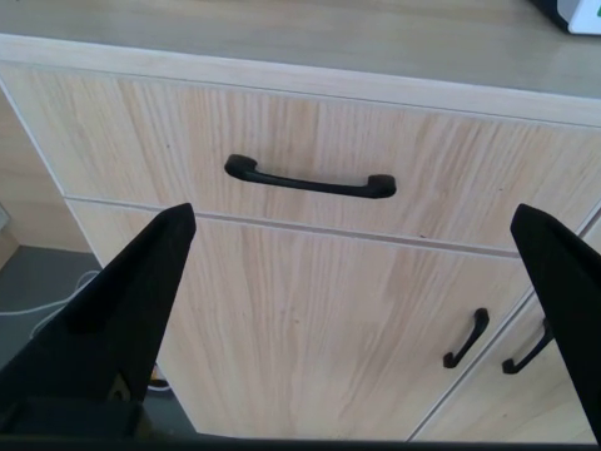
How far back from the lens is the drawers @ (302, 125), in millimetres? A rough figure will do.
272 millimeters
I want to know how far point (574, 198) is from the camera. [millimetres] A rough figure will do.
280 millimeters
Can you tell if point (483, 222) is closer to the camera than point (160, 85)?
no
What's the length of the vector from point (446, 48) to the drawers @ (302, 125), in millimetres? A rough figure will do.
104 millimeters
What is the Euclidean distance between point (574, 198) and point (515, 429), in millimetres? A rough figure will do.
505 millimeters
